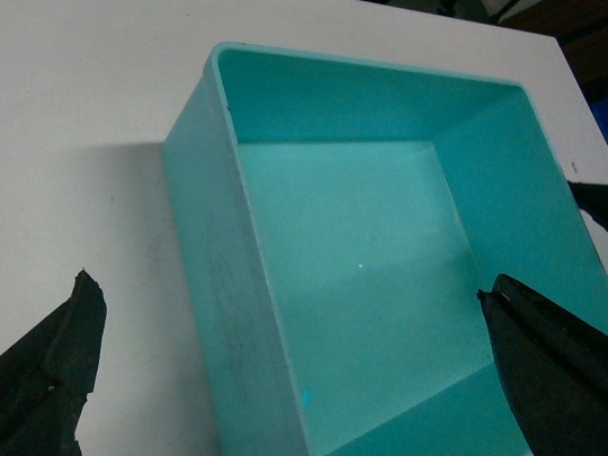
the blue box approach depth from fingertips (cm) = 25.3
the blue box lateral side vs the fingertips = right
